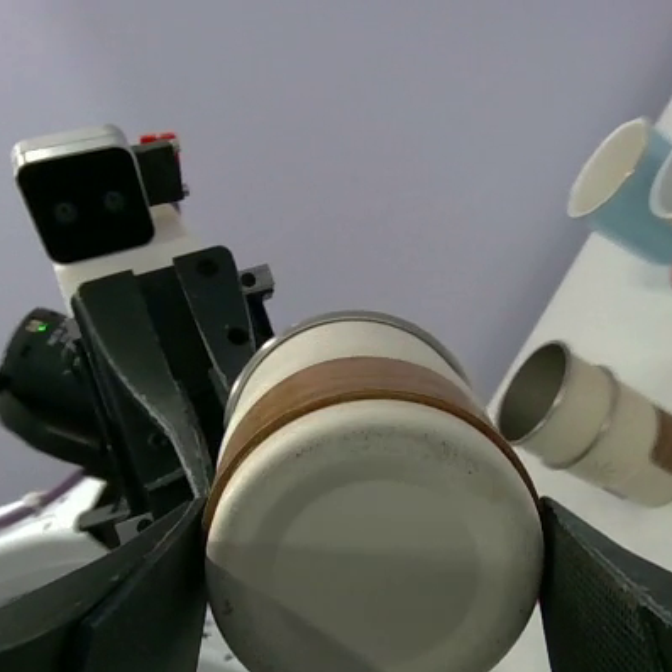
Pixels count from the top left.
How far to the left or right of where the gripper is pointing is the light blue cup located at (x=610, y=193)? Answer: right: 169mm
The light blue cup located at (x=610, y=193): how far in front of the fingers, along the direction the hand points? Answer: around 349mm
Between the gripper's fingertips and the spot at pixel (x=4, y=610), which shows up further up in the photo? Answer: the gripper's fingertips
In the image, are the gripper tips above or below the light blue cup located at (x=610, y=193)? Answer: below
